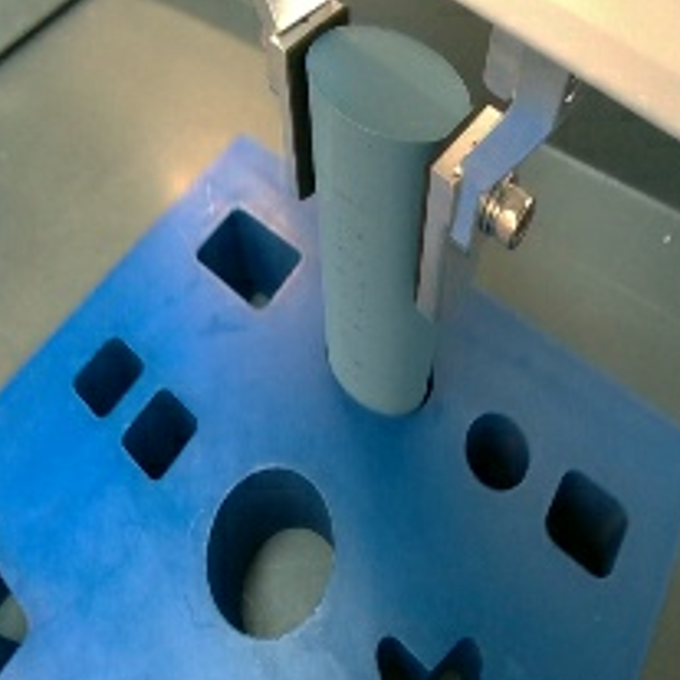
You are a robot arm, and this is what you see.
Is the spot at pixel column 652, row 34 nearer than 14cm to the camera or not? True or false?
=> true
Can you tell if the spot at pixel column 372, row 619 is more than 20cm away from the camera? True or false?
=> false
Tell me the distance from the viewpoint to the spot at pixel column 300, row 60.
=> 13.0cm or so.
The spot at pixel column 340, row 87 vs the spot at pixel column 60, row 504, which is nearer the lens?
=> the spot at pixel column 340, row 87
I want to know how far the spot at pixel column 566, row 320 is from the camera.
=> Roughly 25.9cm.
